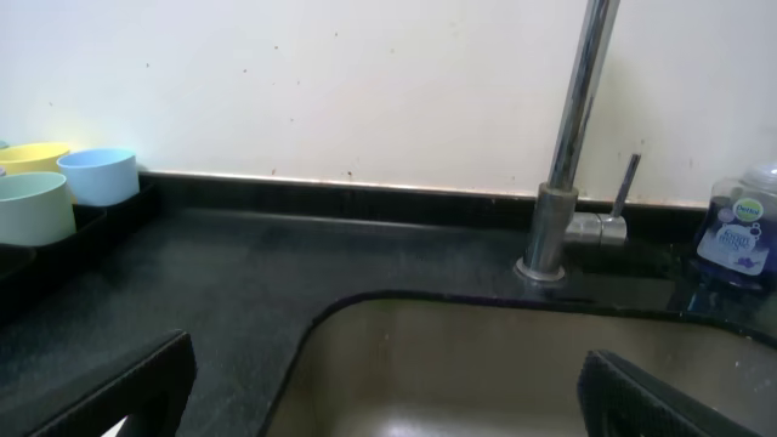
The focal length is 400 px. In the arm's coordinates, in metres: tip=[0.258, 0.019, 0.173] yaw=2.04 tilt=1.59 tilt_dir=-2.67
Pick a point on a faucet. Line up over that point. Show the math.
Faucet: at (571, 135)
Spot straight below the gripper: below the image
Offset right in the image ~ 0.155 m
Offset up in the image ~ 0.277 m
Image right, in the arm's axes = (cos(yaw), sin(yaw)) = (cos(2.04), sin(2.04)) = (-0.452, 0.892)
Image up, in the arm's axes = (-sin(yaw), cos(yaw)) = (-0.892, -0.452)
Move = offset right * image right + offset up * image up = 0.155 * (-0.452, 0.892) + 0.277 * (-0.892, -0.452) = (-0.317, 0.013) m
Goal = tip + move = (0.258, 0.019) + (-0.317, 0.013) = (-0.059, 0.032) m
Length of the move = sqrt((-0.317)**2 + 0.013**2) = 0.317 m
Lined up before the move (within 0.02 m)? 0.317 >= 0.02, so no
